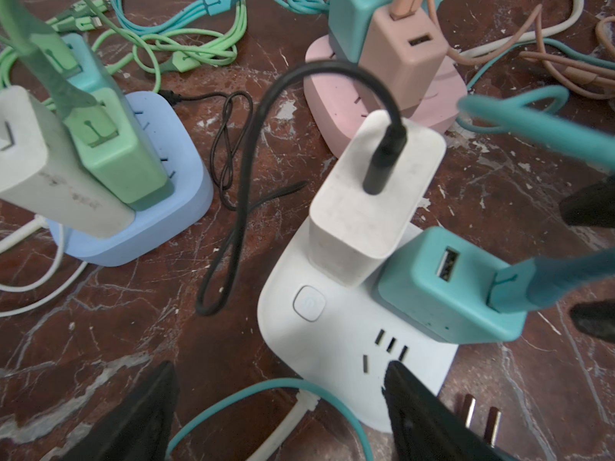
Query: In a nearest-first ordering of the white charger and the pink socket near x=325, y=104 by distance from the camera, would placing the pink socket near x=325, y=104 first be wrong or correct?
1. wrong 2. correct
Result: 1
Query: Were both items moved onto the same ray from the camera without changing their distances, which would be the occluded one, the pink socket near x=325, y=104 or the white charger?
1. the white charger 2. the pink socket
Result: 2
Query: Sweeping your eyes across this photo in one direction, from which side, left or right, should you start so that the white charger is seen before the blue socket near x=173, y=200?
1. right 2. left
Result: 1
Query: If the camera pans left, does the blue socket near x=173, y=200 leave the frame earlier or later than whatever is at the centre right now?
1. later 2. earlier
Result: 1
